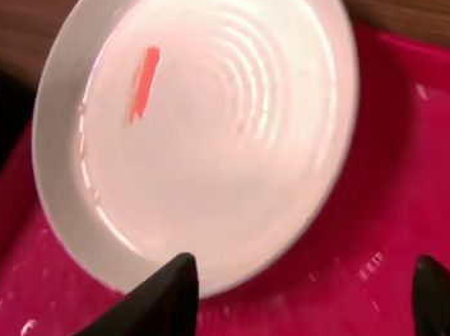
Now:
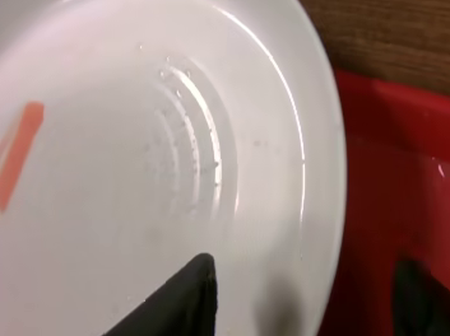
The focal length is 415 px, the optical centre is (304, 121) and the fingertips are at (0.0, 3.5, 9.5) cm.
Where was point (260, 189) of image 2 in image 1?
[306, 102]
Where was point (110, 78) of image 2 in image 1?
[201, 31]
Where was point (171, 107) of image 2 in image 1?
[248, 51]
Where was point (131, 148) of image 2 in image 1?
[222, 77]
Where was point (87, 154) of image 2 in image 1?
[188, 82]
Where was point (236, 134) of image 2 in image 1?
[290, 67]
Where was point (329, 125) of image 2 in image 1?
[349, 61]
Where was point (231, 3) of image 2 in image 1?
out of view
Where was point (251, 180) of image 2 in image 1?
[300, 97]
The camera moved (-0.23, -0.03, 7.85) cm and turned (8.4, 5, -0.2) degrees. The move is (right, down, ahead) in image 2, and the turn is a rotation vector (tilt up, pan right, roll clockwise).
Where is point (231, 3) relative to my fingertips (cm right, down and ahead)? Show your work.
In image 1: out of view, so can't triangulate
Depth ≈ 13.9 cm
Right of the camera = (x - centre x) * depth / focal length = (231 - 304) * 13.9 / 415 = -2.4 cm
Down from the camera = (y - centre y) * depth / focal length = (3 - 121) * 13.9 / 415 = -4.0 cm
From the fingertips = (right, down, depth) - fingertips = (-2.4, -4.0, 13.9) - (0.0, 3.5, 9.5) = (-2.4, -7.5, 4.4) cm
Is that point where the fingertips would close? no
